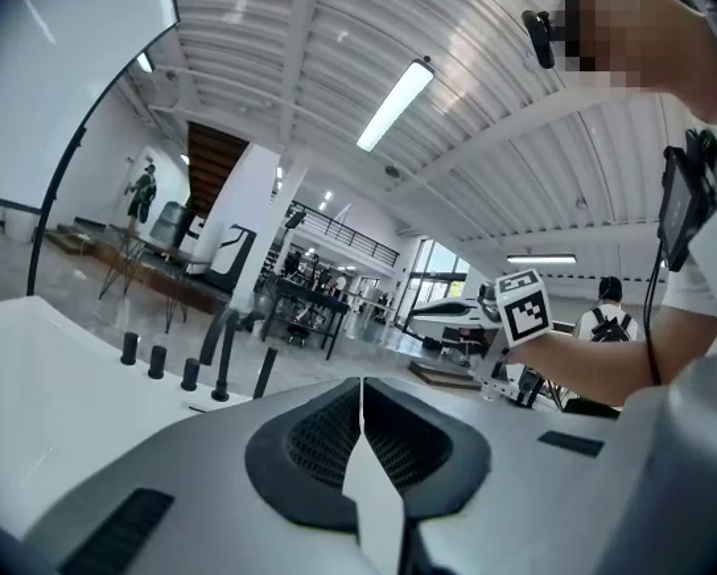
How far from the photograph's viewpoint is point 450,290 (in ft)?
15.550

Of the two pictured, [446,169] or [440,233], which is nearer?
[446,169]

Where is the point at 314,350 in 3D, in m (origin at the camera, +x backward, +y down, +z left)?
(-2.963, 0.978, 0.669)

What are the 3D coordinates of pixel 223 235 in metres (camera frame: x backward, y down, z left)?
(-2.990, -0.870, 2.313)

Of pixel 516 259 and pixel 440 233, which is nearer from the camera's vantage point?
pixel 516 259

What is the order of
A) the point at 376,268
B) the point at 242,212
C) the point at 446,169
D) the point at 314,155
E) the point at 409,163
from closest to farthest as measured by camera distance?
the point at 446,169, the point at 409,163, the point at 314,155, the point at 242,212, the point at 376,268

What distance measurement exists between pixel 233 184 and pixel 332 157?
1644mm

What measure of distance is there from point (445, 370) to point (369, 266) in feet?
9.866

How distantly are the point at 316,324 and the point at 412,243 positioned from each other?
3502 millimetres

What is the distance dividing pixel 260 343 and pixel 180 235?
8.843 feet

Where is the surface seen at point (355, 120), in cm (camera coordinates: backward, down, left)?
(-196.6, -200.1, 3.9)

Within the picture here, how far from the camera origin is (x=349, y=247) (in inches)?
190.14

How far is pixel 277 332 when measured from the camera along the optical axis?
9.476 feet

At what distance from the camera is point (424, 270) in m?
4.966

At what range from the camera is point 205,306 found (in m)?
2.429

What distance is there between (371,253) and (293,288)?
2.795 m

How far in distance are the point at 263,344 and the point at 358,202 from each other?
13.247 feet

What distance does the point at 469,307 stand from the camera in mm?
277

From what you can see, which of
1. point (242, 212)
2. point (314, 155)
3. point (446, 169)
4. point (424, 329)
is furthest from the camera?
point (242, 212)

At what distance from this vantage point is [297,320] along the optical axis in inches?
110.34

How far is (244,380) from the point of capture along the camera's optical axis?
4.953 ft

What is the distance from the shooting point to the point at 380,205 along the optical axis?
3374 millimetres

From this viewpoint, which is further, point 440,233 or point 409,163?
point 440,233
